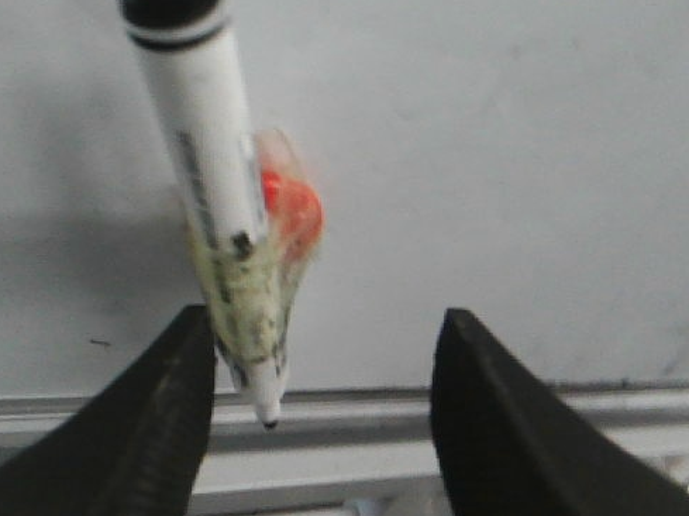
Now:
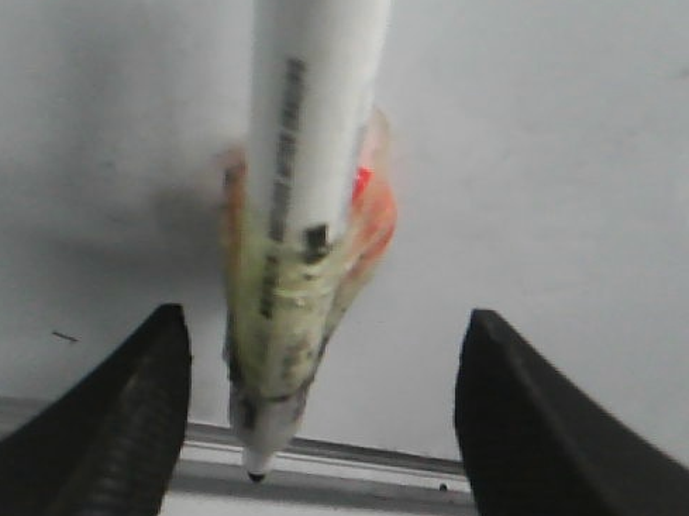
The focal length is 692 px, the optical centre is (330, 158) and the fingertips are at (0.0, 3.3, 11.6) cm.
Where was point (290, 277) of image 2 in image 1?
[232, 272]
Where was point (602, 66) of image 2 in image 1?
[444, 60]
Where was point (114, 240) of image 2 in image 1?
[115, 264]
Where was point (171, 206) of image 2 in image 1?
[149, 231]
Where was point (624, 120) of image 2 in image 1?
[480, 95]
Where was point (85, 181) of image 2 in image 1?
[81, 225]
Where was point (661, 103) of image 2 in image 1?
[505, 76]
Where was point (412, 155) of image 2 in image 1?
[321, 155]
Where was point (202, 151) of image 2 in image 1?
[160, 188]
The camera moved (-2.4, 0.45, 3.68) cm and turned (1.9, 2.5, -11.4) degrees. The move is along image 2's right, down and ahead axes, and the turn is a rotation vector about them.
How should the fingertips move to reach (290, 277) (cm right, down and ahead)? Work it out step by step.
Same point in image 1: (232, 272)
Lens distortion: small
Without the rotation = (232, 272) rotated by (-1.9, -2.5, 11.4) degrees = (177, 272)
Shift in x = 177 - 290 = -113 px
Pixels from centre = 177 - 330 = -153 px
Depth = (focal length * move right - pixels from centre * move ahead) / shift = (692 * (-2.4) - (-153) * 3.68) / (-113) = (-1660.8 - (-563.04)) / (-113) = -1097.76 / (-113) = 9.7 cm
Right of the camera = (x - centre x) * depth / focal length = (290 - 330) * 9.7 / 692 = -0.6 cm
Down from the camera = (y - centre y) * depth / focal length = (277 - 158) * 9.7 / 692 = 1.7 cm
From the fingertips = (right, down, depth) - fingertips = (-0.6, 1.7, 9.7) - (0.0, 3.3, 11.6) = (-0.6, -1.6, -1.9) cm
Would closing now pinch that exact spot? no
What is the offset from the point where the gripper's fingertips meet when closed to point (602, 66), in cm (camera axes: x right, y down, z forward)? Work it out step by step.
Same point in image 1: (444, 60)
Lens distortion: small
Without the rotation = (444, 60) rotated by (-1.9, -2.5, 11.4) degrees = (428, 105)
Shift in x = 428 - 602 = -174 px
Pixels from centre = 428 - 330 = 98 px
Depth = (focal length * move right - pixels from centre * move ahead) / shift = (692 * (-2.4) - 98 * 3.68) / (-174) = (-1660.8 - 360.64) / (-174) = -2021.44 / (-174) = 11.6 cm
Right of the camera = (x - centre x) * depth / focal length = (602 - 330) * 11.6 / 692 = 4.6 cm
Down from the camera = (y - centre y) * depth / focal length = (66 - 158) * 11.6 / 692 = -1.5 cm
From the fingertips = (right, down, depth) - fingertips = (4.6, -1.5, 11.6) - (0.0, 3.3, 11.6) = (4.6, -4.8, 0.0) cm
Would closing now pinch that exact spot? no
